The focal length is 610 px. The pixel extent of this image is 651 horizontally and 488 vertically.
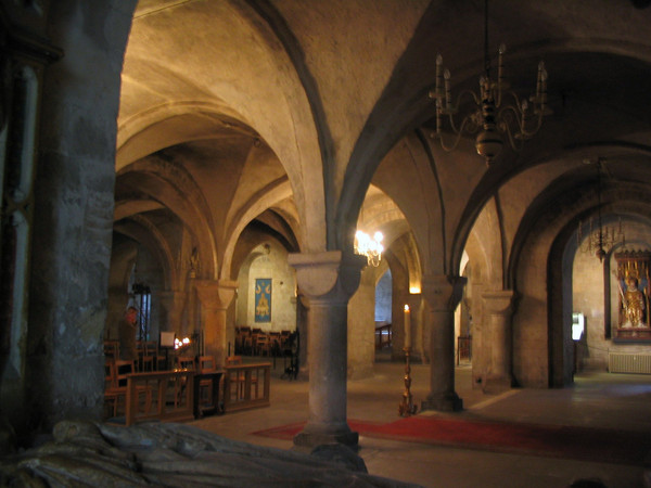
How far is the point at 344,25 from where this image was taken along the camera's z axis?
6324 mm

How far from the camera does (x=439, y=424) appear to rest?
8.40 meters

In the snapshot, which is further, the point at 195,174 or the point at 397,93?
the point at 195,174

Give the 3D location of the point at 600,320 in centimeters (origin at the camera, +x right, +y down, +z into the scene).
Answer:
(853, 237, 1903)

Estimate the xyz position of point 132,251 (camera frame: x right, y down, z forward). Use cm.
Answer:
(-688, 25, 2192)

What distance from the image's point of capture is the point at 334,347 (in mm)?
6801

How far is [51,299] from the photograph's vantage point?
2.68 m

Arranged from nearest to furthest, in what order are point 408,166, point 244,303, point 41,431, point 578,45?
point 41,431
point 578,45
point 408,166
point 244,303

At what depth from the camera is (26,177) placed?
8.49ft

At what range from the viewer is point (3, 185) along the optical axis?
2502mm

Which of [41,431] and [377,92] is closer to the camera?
[41,431]

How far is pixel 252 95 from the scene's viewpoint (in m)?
7.25

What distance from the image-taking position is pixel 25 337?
8.38ft

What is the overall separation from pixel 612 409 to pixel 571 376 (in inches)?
188

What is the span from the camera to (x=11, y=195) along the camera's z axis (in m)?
2.54

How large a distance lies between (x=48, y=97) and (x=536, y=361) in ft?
42.5

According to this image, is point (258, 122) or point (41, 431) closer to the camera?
point (41, 431)

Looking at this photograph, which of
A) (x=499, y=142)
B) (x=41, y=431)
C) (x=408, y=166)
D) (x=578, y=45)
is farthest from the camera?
(x=408, y=166)

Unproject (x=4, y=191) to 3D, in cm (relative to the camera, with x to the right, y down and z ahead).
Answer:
(-131, -22, 251)

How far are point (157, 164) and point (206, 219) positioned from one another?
154 centimetres

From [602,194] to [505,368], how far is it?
446 centimetres

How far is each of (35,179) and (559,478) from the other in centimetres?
505

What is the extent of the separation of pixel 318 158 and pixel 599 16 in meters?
3.12
